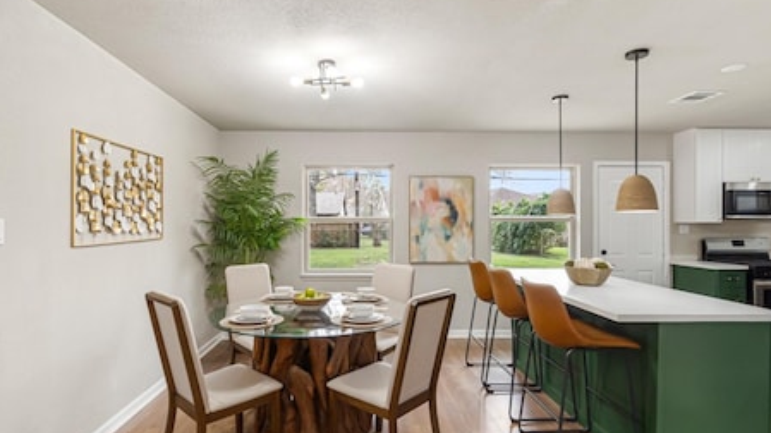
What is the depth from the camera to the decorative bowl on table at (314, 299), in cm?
266.0
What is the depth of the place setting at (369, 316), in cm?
243.3
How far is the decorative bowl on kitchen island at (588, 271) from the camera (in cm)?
302.7
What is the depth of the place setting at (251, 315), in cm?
239.5
